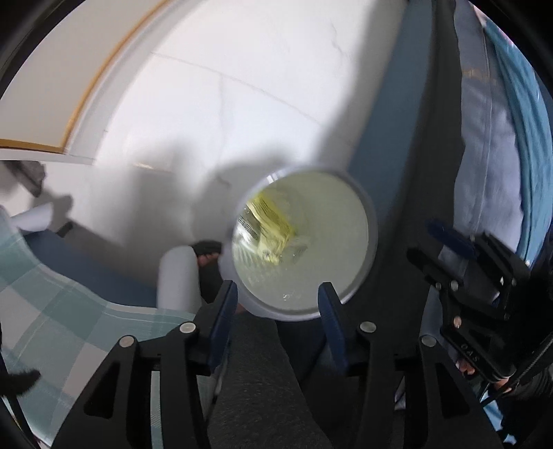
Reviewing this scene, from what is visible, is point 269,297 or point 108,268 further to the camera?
point 108,268

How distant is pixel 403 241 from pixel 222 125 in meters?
0.41

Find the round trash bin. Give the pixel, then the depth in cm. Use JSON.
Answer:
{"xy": [370, 242], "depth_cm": 25.2}

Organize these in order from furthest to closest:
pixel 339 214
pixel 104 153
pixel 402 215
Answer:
pixel 104 153 > pixel 339 214 > pixel 402 215

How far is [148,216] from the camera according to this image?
0.41 meters

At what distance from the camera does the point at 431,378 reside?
0.04 meters

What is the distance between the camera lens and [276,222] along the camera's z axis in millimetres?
408

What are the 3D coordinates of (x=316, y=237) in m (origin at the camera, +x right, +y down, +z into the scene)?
(0.072, 0.003, 0.374)

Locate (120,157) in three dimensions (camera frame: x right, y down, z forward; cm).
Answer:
(-34.6, -17.5, 35.9)

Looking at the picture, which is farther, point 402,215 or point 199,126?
point 199,126

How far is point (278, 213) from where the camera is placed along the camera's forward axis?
404mm

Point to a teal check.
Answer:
(52, 276)

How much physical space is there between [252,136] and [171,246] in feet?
1.01

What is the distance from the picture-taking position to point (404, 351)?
0.06m

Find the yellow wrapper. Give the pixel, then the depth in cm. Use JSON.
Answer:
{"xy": [273, 225], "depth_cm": 40.9}

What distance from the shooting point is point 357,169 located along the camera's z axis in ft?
1.27

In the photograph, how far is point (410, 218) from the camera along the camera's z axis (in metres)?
0.23

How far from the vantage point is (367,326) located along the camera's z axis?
0.07 metres

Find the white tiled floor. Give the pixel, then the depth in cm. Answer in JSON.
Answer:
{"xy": [242, 86], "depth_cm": 39.8}

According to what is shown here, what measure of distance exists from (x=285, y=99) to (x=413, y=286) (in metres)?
0.47

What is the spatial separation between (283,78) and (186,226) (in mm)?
422
